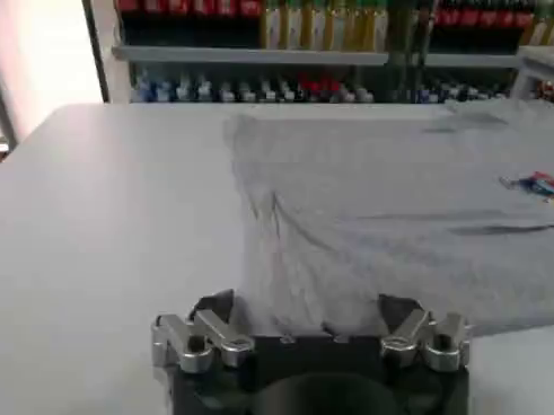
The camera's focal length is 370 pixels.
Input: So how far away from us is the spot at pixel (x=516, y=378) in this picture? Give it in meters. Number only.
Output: 0.194
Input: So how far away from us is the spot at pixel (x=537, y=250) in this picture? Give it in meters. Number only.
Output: 0.285
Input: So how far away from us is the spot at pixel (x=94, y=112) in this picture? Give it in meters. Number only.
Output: 0.491
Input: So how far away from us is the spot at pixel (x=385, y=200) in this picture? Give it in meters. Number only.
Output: 0.342
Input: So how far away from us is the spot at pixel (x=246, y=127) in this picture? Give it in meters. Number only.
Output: 0.459
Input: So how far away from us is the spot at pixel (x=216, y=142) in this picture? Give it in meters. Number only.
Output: 0.430
